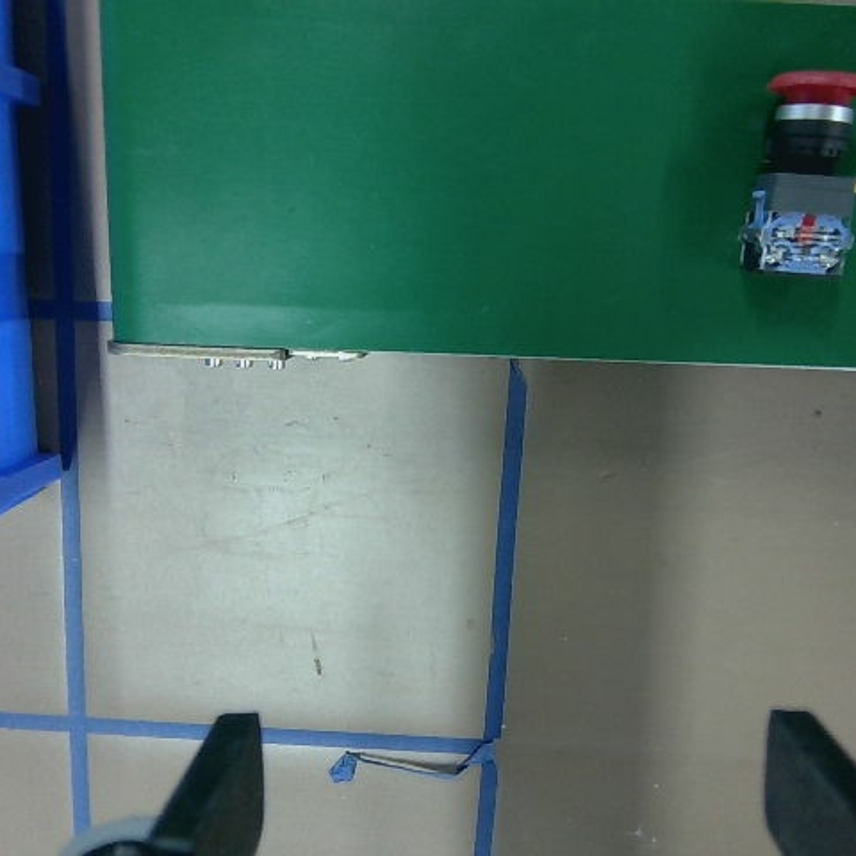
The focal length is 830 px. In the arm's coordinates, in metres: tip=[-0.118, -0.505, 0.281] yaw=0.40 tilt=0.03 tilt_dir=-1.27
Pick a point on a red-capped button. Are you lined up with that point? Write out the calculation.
Red-capped button: pixel (803, 88)
Going straight down, the gripper lands at: (486, 461)
Offset right in the picture ≈ 0.129 m
Offset up in the picture ≈ 0.166 m
Picture right, in the arm's axes = (cos(yaw), sin(yaw)) = (cos(0.40), sin(0.40)) = (0.921, 0.389)
Picture up, in the arm's axes = (-sin(yaw), cos(yaw)) = (-0.389, 0.921)
Move = offset right × picture right + offset up × picture up = 0.129 × (0.921, 0.389) + 0.166 × (-0.389, 0.921) = (0.054, 0.203) m
New position = tip + move = (-0.118, -0.505) + (0.054, 0.203) = (-0.064, -0.302) m
Distance to move = √(0.054² + 0.203²) = 0.210 m
Lined up (within 0.02 m)? 0.210 ≥ 0.02, so no
